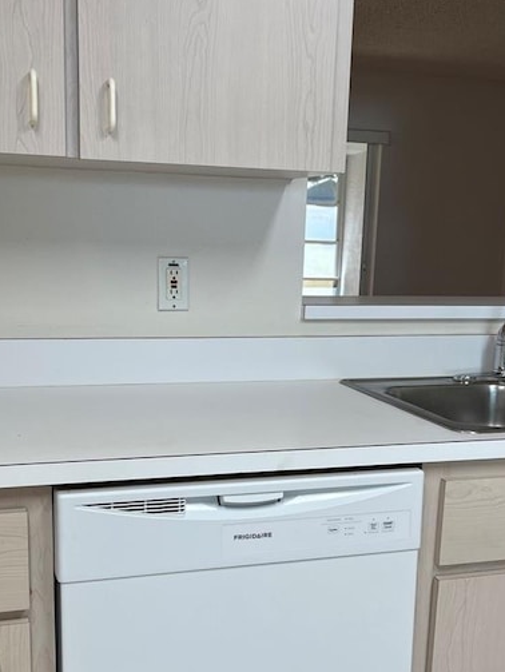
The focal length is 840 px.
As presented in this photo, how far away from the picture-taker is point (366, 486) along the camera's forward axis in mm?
1344

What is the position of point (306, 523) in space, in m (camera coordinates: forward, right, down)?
(1.31, 0.09, 0.30)

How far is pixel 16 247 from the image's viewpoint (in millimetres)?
1734

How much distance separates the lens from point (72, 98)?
1448mm

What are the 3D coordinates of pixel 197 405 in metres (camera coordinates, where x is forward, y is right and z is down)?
(1.59, -0.11, 0.13)

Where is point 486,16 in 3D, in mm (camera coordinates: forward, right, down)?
(4630, 1237, -1675)

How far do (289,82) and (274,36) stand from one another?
80mm

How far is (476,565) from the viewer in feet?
4.77

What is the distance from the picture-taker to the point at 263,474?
1312 millimetres

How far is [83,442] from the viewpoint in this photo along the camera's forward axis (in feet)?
4.24

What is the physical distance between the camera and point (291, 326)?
75.4 inches

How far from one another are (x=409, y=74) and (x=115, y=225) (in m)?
4.93

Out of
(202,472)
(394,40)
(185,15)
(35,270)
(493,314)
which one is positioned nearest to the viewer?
(202,472)

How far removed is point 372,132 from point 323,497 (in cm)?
519

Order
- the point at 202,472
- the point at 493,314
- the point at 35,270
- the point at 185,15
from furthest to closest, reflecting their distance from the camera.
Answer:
the point at 493,314 → the point at 35,270 → the point at 185,15 → the point at 202,472

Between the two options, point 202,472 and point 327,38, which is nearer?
point 202,472

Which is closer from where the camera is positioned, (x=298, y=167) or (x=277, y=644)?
(x=277, y=644)

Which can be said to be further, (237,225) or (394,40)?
(394,40)

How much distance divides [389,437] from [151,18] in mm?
811

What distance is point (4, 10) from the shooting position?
54.8 inches

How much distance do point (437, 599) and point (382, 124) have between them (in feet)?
17.1

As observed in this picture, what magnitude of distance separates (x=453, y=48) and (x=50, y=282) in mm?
4392

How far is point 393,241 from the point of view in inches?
250
